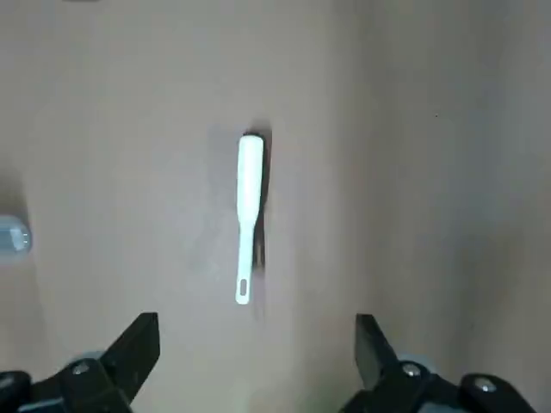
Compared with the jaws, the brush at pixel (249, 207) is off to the left.
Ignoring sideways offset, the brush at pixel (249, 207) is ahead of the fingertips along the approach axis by 16.2 inches.
